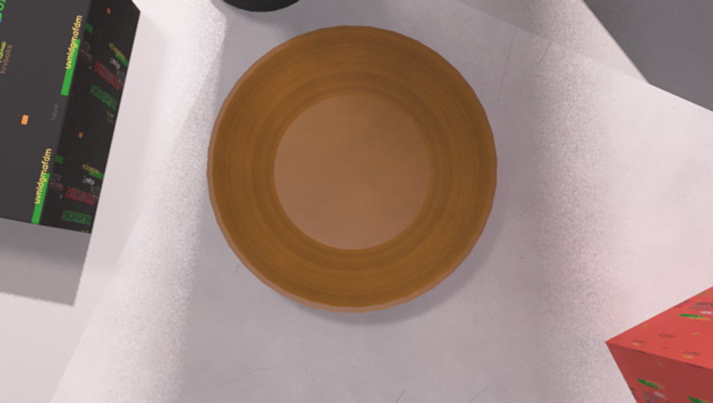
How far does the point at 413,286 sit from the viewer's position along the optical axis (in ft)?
1.364

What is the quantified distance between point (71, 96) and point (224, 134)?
8.3 centimetres

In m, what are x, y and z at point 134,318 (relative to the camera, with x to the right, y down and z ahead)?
(-0.124, 0.066, 0.435)

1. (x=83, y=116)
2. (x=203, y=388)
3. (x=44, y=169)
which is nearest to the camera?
(x=44, y=169)

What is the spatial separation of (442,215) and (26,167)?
21.5cm

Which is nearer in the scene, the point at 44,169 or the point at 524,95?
the point at 44,169

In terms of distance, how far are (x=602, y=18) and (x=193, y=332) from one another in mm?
1136

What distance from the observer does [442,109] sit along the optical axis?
0.434 meters

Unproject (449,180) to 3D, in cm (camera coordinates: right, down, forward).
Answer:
(5.2, -1.2, 43.4)

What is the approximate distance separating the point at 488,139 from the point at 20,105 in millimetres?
238

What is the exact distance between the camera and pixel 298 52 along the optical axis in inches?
16.91

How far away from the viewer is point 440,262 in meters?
0.419

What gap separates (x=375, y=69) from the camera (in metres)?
0.438

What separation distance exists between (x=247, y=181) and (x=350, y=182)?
57 mm

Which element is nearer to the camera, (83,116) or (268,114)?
(83,116)

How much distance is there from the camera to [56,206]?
0.383 metres

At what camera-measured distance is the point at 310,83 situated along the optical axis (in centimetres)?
43.9

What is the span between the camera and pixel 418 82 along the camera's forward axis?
435mm

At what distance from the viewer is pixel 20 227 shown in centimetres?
44.1

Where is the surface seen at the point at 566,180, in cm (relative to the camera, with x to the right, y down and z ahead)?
(12.0, -1.2, 44.4)

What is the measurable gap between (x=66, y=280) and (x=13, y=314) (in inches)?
1.36

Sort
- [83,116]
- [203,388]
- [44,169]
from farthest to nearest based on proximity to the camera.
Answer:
[203,388], [83,116], [44,169]

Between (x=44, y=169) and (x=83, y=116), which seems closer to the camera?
(x=44, y=169)
